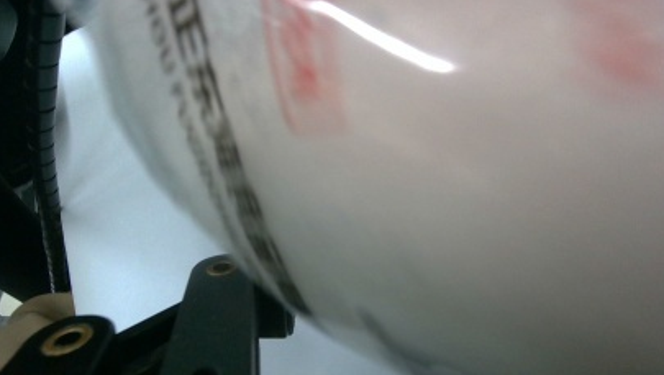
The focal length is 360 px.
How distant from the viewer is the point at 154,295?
0.539 feet

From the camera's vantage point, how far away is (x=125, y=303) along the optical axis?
0.544ft

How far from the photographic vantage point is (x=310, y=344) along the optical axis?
13.5 cm

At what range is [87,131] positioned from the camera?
248 millimetres

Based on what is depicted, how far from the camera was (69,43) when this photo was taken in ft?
1.072

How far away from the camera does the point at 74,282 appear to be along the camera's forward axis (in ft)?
0.592

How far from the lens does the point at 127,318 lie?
0.530 feet

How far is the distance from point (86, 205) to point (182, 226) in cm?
7.5

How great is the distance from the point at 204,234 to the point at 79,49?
0.848ft

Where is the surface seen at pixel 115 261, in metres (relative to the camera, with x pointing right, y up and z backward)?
(-0.111, -0.038, -0.181)

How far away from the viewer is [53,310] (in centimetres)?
20.4

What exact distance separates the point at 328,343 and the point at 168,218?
4.28 inches

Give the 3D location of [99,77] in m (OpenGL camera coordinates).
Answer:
(-0.184, 0.087, -0.282)

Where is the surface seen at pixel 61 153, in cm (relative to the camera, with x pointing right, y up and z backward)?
(-18.5, 2.4, -24.3)

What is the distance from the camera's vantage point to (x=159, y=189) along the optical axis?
0.657ft
